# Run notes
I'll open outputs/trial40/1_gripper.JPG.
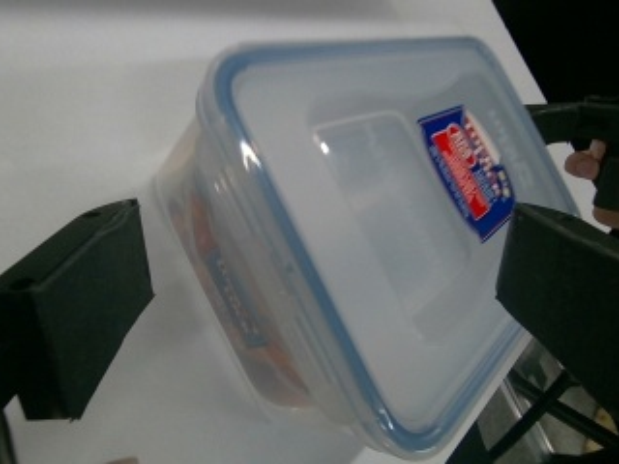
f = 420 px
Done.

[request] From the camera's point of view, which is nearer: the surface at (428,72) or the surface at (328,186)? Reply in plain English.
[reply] The surface at (328,186) is nearer.
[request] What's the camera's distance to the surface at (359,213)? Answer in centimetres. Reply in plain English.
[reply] It's 12.2 cm away.
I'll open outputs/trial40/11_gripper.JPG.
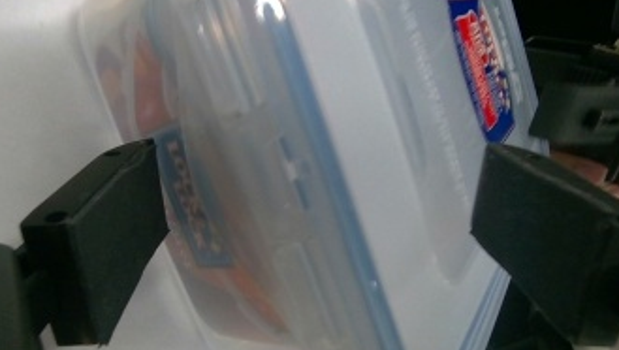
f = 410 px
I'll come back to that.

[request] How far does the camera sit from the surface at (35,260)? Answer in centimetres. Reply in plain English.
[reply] The surface at (35,260) sits about 6.1 cm away.
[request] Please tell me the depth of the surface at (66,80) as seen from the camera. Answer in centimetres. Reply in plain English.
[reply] Maybe 10.1 cm.
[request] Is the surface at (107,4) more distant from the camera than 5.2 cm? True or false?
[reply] true
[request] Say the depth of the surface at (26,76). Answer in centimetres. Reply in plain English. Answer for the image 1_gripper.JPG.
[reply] Looks like 14.3 cm.
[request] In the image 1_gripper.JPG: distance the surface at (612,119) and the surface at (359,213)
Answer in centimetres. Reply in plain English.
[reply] Just about 20.9 cm.
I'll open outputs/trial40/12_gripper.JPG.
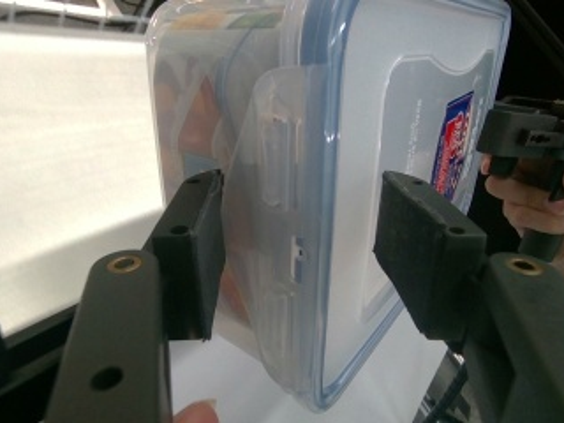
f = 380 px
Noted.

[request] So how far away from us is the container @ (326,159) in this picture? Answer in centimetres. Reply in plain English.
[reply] Approximately 9.7 cm.
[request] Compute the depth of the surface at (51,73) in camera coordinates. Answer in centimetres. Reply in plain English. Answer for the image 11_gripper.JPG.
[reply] I'd estimate 9.9 cm.
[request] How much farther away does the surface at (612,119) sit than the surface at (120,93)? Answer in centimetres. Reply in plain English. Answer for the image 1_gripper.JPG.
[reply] 8.0 cm, approximately.
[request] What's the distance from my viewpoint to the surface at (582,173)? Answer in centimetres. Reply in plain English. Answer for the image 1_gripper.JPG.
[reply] That's 26.3 cm.
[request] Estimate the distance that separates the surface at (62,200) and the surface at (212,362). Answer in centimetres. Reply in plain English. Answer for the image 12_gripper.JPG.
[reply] Straight line: 21.6 cm.
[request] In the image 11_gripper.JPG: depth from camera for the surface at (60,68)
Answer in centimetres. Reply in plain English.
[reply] 10.0 cm from the camera.
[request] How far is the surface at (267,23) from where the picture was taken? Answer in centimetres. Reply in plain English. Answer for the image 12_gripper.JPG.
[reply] The camera is 10.0 cm from the surface at (267,23).
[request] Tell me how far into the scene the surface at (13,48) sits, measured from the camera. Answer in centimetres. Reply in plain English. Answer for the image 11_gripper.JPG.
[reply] Roughly 9.3 cm.
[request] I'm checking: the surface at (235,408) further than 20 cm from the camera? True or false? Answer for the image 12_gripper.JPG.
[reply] true
